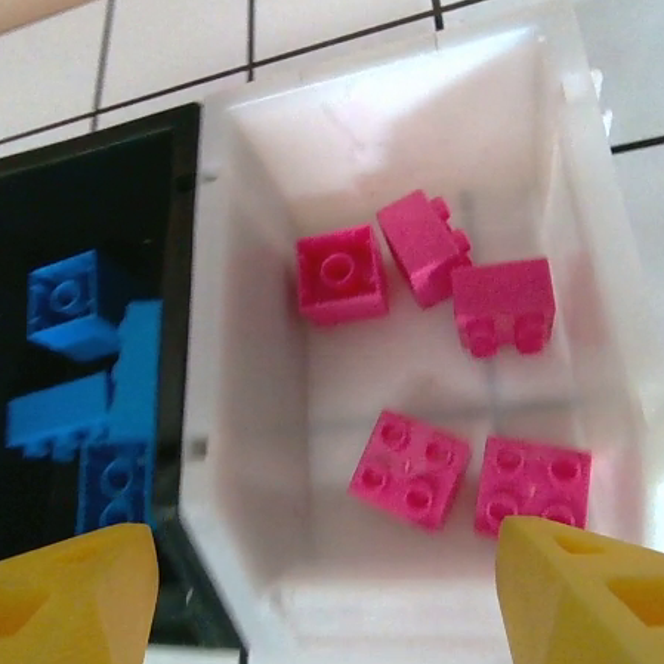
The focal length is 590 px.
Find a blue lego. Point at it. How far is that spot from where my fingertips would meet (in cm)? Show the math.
Where the fingertips would meet: at (322, 553), depth ≈ 9.3 cm
Blue lego: at (79, 295), depth ≈ 23.9 cm
Ahead = object depth − fingertip depth = 23.9 − 9.3 = 14.6 cm
Right of the fingertips ≈ -9.7 cm
Down from the fingertips ≈ -5.2 cm
Straight-line distance = √(ahead² + right² + down²) = √(14.6² + (-9.7)² + (-5.2)²) = 18.3 cm
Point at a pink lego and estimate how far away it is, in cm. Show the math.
Position in the image: (410, 471)
Edges: (364, 450), (458, 490)
Span in the image = √((458 − 364)² + (490 − 450)²) = 102 px
Real span ≈ 3.3 cm
Distance from the camera = focal length × real span / span in the image = 590 × 3.3 / 102 = 19.1 cm
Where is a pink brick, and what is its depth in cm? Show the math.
Position in the image: (528, 478)
Edges: (479, 484), (587, 497)
Span in the image = √((587 − 479)² + (497 − 484)²) = 109 px
Real span ≈ 3.1 cm
Distance from the camera = focal length × real span / span in the image = 590 × 3.1 / 109 = 16.8 cm
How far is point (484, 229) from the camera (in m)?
0.23
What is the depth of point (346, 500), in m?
0.22
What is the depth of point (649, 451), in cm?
12.4
